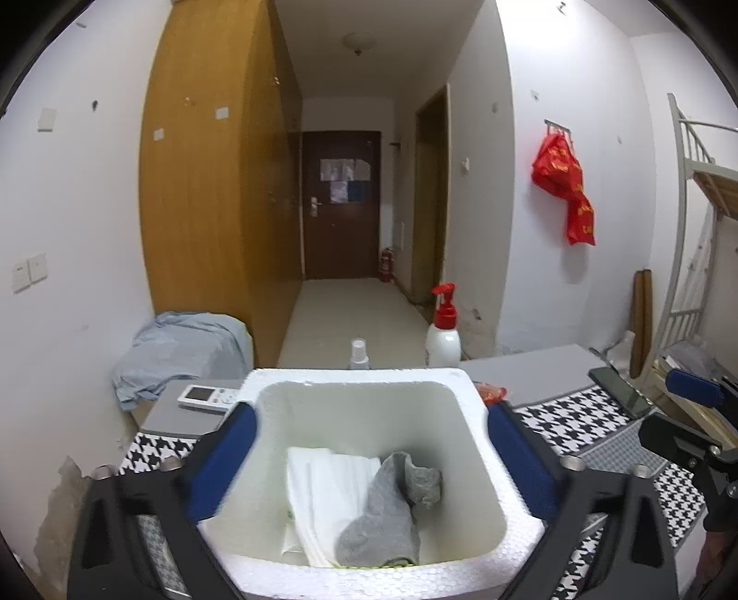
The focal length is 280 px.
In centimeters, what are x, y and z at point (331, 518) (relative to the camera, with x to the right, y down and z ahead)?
(-2.8, 13.9, 16.5)

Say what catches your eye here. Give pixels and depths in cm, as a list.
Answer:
- foam box [369,383]: 21.3 cm
- grey sock [388,517]: 16.3 cm

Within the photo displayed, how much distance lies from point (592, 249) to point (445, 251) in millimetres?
1089

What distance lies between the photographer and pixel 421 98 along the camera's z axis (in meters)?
2.06

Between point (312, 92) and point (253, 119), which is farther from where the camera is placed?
point (312, 92)

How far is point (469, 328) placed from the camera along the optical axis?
5.734ft

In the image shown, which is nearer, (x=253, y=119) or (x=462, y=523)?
(x=462, y=523)

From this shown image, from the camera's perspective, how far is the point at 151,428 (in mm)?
325

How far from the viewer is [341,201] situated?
3.48 meters

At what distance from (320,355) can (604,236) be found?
2.13 m

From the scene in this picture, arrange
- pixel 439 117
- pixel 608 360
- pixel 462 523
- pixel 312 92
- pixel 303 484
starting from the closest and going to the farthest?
pixel 462 523, pixel 303 484, pixel 608 360, pixel 439 117, pixel 312 92

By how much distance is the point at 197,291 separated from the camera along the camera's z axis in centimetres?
121.8

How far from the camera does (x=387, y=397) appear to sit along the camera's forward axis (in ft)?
0.71

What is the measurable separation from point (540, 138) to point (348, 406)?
5.062 feet

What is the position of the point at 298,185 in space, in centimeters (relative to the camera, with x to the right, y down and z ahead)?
(-91.5, -170.4, 319.1)

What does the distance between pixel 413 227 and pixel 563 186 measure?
1748 millimetres

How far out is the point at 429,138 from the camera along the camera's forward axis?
2256 millimetres

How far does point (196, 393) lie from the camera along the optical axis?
1.309 ft
